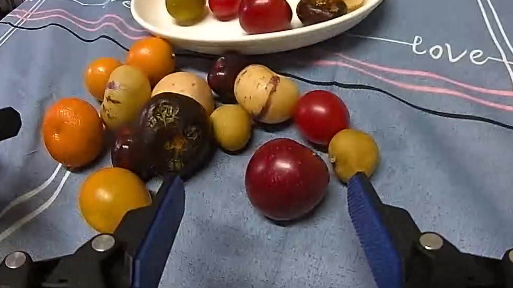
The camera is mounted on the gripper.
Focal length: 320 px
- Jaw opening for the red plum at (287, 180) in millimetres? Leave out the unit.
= 39
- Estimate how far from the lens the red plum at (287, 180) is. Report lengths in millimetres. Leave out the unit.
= 139
